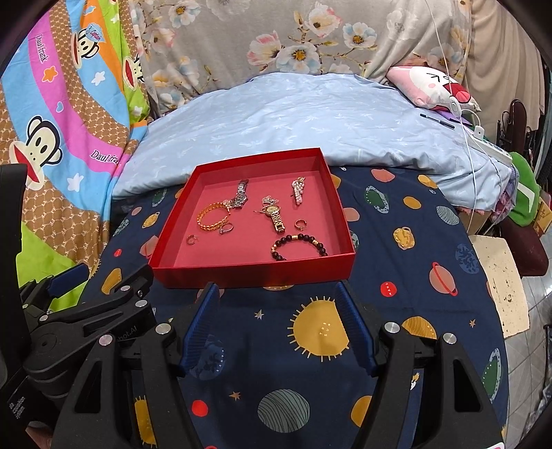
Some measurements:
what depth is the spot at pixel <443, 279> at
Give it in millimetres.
Its depth is about 209 millimetres.

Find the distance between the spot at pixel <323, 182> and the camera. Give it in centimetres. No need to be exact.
36 centimetres from the camera.

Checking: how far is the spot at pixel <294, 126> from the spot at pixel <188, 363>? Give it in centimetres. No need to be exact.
Best guess: 53 centimetres.

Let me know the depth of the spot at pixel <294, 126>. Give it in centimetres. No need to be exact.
Looks like 49 centimetres.

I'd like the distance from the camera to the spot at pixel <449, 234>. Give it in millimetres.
The camera is 252 millimetres from the spot at pixel <449, 234>.

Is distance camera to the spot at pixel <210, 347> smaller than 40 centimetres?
Yes.

